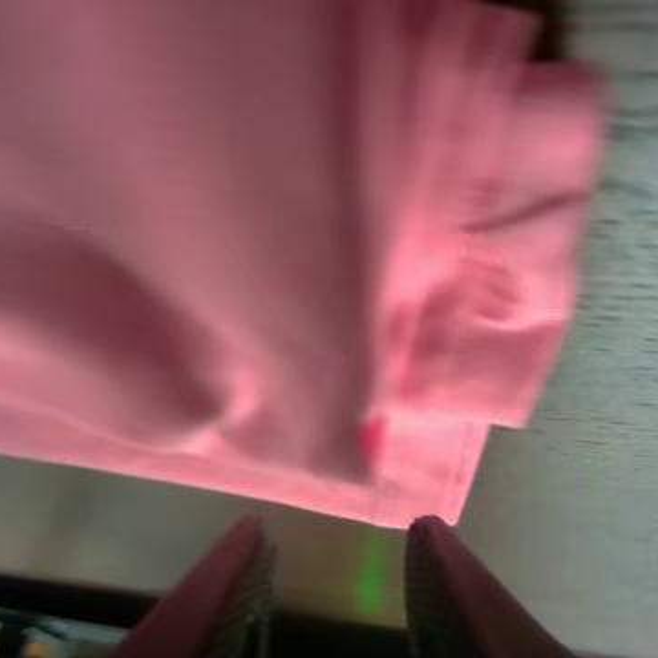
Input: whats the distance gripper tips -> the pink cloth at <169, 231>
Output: About 6.1 cm.
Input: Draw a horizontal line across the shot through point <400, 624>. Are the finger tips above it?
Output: Yes.
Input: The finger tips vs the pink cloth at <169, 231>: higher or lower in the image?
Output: Lower.
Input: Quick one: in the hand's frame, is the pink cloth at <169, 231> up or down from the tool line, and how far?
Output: 4.3 cm up.
